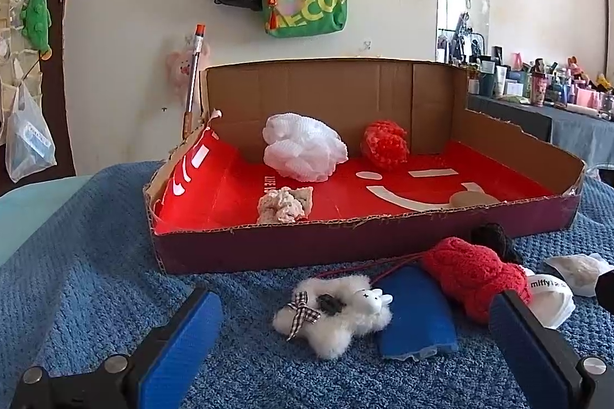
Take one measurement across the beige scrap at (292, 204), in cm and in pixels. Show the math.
Physical span: about 4.8 cm
Edge pixels: (257, 206), (313, 204)
Span in the image = sqrt((313 - 257)^2 + (206 - 204)^2) = 56 px
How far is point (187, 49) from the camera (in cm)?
116.2
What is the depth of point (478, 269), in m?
0.185
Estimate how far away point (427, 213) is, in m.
0.222
